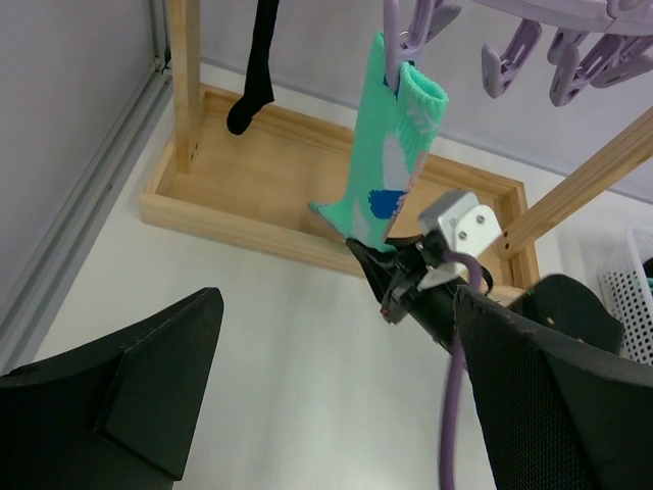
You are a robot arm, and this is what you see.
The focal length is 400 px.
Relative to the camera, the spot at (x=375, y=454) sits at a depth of 0.454 meters.
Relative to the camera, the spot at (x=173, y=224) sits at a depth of 0.514 meters.
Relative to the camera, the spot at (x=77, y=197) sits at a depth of 0.544 meters.
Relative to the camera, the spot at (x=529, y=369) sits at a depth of 0.091 meters.
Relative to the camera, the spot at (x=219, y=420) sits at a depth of 0.430 meters.
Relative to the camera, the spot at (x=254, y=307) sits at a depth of 0.505 meters.
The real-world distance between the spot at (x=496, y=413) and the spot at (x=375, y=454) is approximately 0.394 meters.
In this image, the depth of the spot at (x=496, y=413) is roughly 0.110 meters.
